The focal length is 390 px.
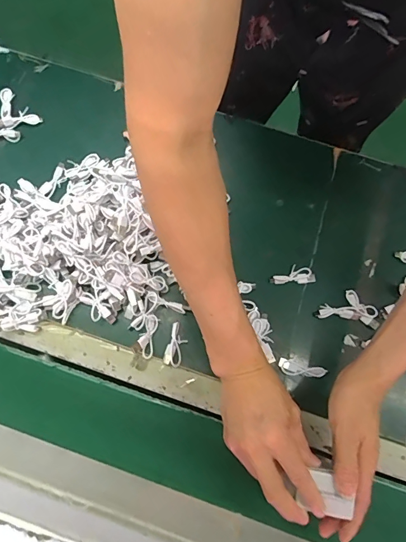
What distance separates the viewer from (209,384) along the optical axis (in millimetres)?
537

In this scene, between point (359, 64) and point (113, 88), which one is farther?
point (113, 88)

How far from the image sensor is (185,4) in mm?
234

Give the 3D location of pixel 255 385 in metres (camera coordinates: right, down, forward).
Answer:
(0.056, 0.121, 0.418)

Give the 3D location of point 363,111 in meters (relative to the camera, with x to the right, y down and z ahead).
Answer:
(0.277, -0.276, 0.680)

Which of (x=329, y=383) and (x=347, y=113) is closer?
(x=329, y=383)

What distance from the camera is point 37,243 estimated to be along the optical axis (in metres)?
0.54

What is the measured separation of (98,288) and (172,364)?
14.4 cm

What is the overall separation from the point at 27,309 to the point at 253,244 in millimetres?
333

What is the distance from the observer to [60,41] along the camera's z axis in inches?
65.71

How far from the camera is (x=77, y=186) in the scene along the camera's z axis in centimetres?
59.5

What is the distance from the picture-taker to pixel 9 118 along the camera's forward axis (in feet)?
2.03

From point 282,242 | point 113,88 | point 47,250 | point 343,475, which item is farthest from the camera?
point 113,88

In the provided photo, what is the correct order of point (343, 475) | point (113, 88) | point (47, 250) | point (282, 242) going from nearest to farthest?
point (343, 475)
point (47, 250)
point (282, 242)
point (113, 88)

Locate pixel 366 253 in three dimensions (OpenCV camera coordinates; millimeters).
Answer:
(242, -25, 584)

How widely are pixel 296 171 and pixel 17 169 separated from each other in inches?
17.10

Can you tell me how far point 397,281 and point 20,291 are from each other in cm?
53.8

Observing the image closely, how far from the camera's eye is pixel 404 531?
2.238 ft

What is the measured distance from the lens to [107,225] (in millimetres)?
530

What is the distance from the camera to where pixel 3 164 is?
610 millimetres

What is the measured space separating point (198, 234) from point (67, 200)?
301mm

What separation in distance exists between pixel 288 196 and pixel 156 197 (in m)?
0.33
